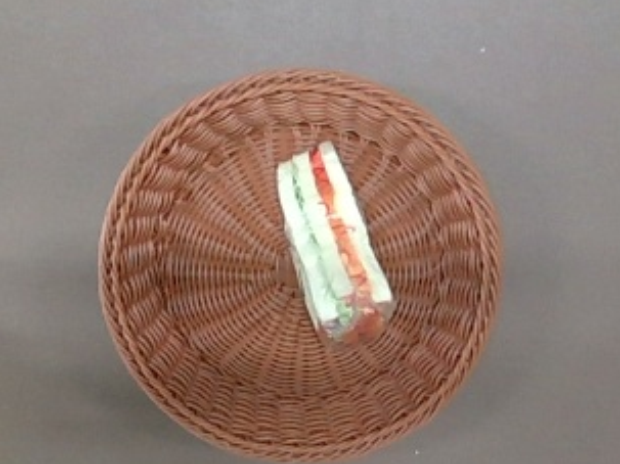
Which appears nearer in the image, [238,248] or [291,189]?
[291,189]

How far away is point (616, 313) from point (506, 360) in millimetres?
95

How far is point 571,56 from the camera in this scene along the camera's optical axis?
23.56 inches

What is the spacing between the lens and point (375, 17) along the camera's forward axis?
1.953ft

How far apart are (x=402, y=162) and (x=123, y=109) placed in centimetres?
21.5

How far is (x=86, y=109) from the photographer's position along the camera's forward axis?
61.0 centimetres

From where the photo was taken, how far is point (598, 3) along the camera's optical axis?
59.1 cm

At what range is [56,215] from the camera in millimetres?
626

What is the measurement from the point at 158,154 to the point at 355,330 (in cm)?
18.8

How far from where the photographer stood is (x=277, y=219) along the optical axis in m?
0.61

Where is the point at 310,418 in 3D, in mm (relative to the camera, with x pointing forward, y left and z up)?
(620, 0, -148)

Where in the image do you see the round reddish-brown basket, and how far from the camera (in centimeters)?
(170, 301), 62.4 centimeters

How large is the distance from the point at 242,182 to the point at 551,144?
0.24 m

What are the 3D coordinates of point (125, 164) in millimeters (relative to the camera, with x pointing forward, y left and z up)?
(618, 143, 52)

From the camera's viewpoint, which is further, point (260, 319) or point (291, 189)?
point (260, 319)

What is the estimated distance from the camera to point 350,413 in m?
0.62

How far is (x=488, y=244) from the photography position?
0.57 metres

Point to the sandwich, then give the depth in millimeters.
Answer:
(334, 242), 535 millimeters
